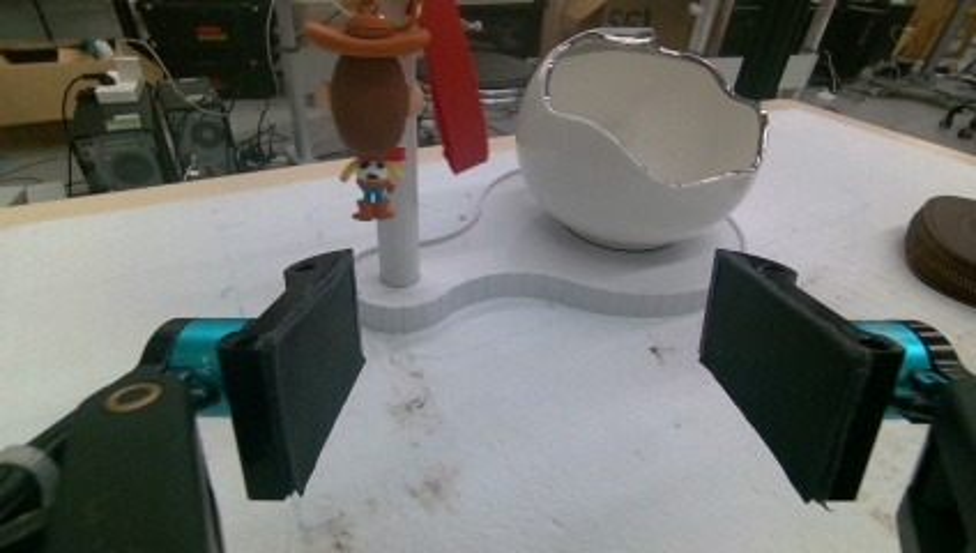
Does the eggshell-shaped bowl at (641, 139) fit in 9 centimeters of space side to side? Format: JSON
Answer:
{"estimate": false}
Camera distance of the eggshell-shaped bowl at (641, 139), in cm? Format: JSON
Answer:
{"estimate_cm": 33.3}
